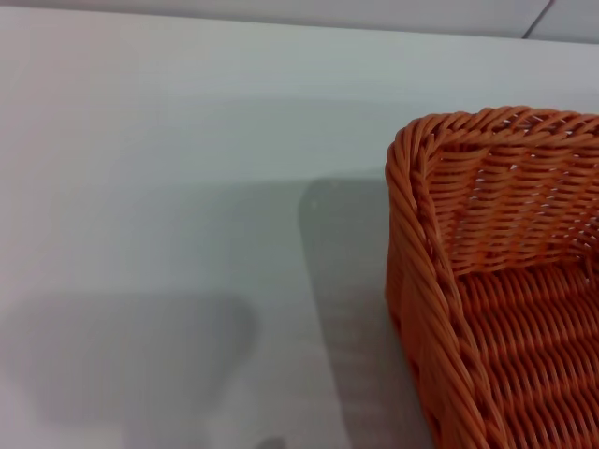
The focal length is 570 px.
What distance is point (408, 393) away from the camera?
0.271 m

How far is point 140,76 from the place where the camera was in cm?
33.0

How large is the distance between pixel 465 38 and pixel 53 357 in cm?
35.7

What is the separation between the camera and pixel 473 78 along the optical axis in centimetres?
41.0

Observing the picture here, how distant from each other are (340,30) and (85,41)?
6.62 inches

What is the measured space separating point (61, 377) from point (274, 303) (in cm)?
9.9

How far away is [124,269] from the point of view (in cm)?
26.7

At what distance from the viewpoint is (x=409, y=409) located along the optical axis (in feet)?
0.878

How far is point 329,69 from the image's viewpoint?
374 millimetres

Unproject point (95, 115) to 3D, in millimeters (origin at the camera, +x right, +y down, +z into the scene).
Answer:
(-106, -60, 308)

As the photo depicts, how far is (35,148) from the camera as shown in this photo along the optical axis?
0.946 ft

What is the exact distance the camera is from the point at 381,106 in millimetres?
370

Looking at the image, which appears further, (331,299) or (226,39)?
(226,39)

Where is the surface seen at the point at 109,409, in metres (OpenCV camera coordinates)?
(-0.075, 0.075, 0.235)

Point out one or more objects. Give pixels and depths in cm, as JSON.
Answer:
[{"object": "orange basket", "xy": [488, 261], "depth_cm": 30.6}]

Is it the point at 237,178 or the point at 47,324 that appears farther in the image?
the point at 237,178
